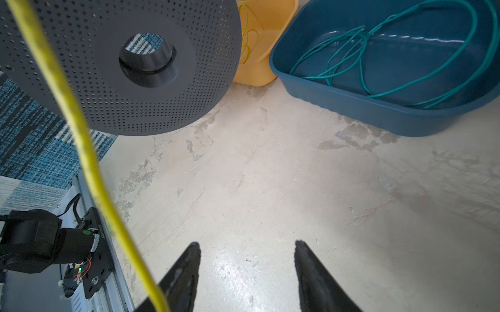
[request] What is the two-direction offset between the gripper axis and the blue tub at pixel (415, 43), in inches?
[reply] 9.3 inches right, 4.2 inches up.
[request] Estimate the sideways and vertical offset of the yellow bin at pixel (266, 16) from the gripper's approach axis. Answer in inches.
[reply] 1.8 inches right, 6.5 inches up.
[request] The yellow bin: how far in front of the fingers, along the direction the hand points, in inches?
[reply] 15.8 inches.
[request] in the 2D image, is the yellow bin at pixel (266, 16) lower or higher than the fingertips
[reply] Higher.
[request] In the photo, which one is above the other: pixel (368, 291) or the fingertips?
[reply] The fingertips.
